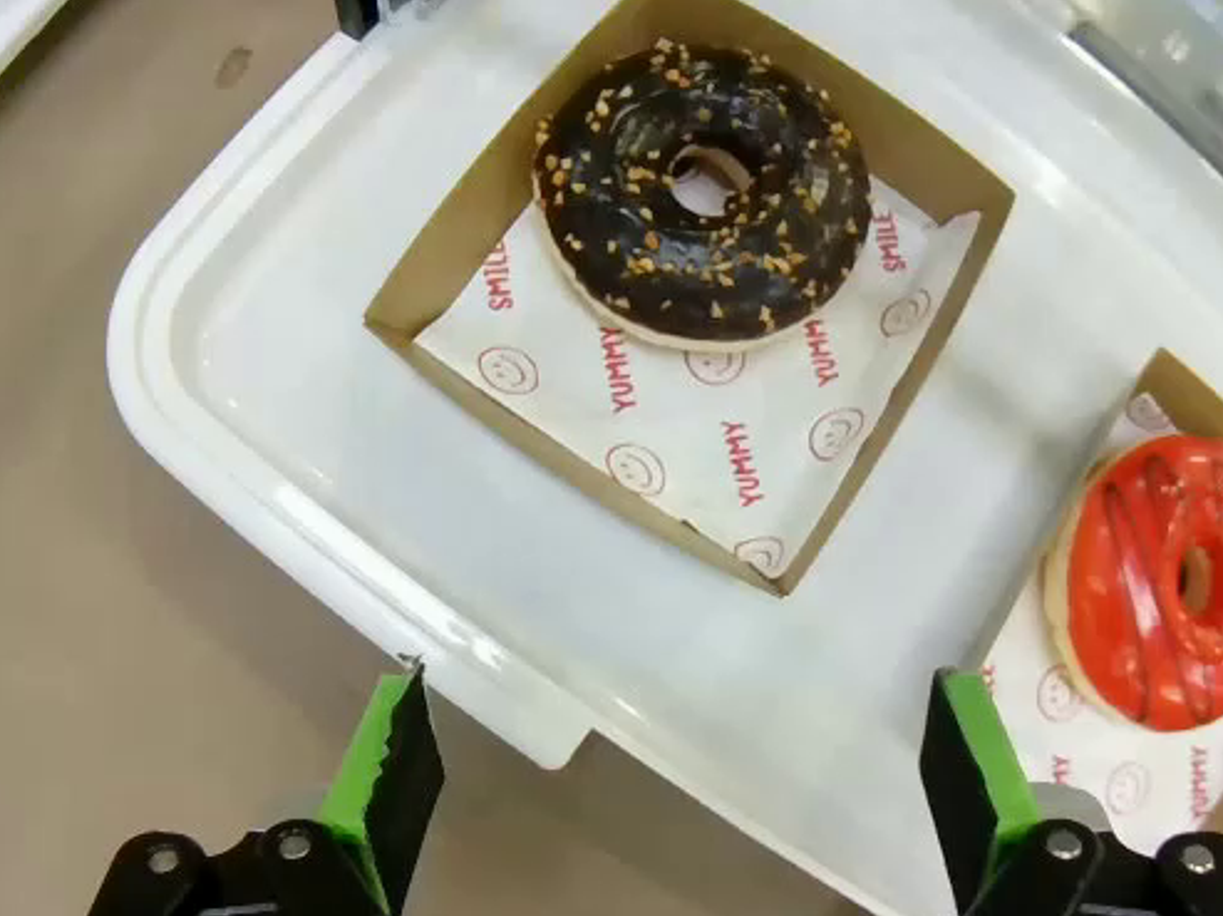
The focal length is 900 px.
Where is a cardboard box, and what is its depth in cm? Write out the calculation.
Pixel: (673, 6)
Opposite edges: (499, 133), (907, 406)
Size in pixels = √((907 − 499)² + (406 − 133)²) = 491 px
Actual size ≈ 13.3 cm
Distance = focal length × actual size ÷ size in pixels = 900 × 13.3 ÷ 491 = 24.4 cm
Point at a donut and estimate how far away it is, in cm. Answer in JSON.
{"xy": [690, 279], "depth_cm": 22.2}
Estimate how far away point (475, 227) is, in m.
0.24
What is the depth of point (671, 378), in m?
0.26
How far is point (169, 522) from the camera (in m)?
0.23
